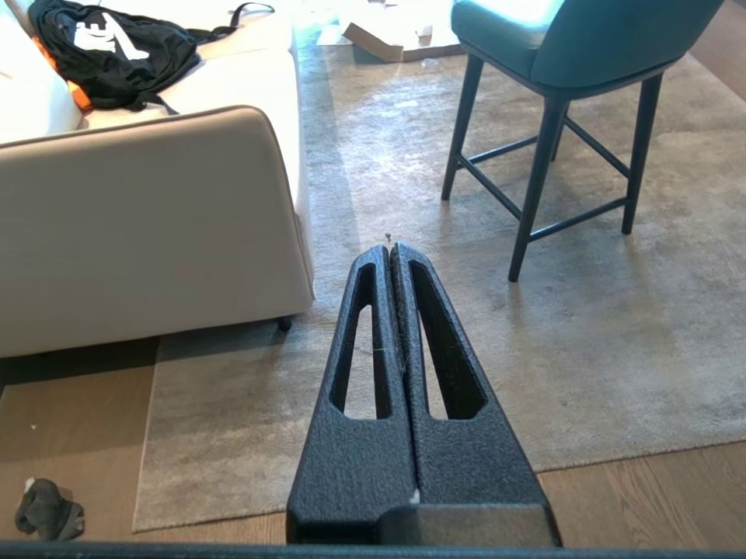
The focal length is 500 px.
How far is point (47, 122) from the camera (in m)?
1.062
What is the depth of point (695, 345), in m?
1.167
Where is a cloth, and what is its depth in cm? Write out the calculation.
Position in the image: (49, 510)
Edges: (21, 501), (85, 523)
Apparent span = √((85 - 21)² + (523 - 501)²) = 68 px
Actual span ≈ 13.4 cm
Distance = focal length × actual span / apparent span = 500 × 13.4 / 68 = 98.5 cm
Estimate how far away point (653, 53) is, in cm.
93.2
